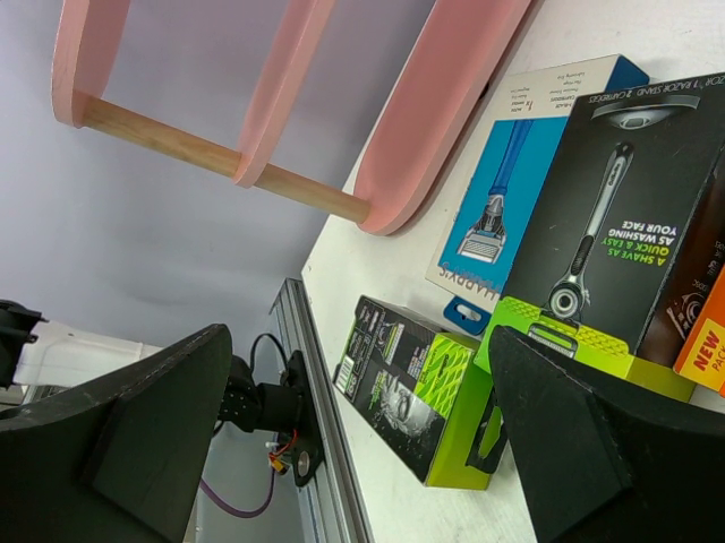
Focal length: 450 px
the orange pack z-depth:
8.1 in
the orange pack lateral offset from jaws:
right 6.3 in
